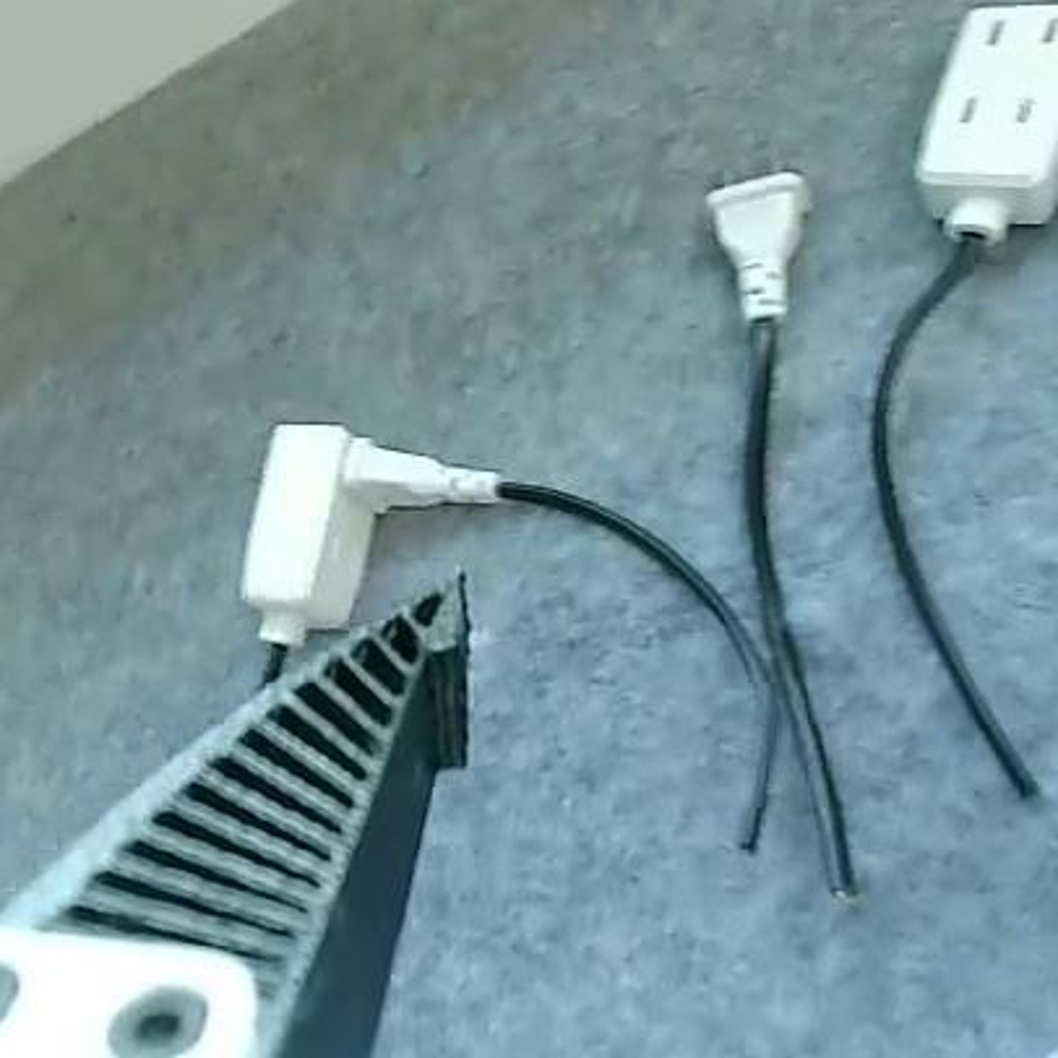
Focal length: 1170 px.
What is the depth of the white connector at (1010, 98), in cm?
27.2
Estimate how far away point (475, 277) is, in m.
0.34
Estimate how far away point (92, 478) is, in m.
0.38
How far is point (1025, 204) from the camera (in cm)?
25.7
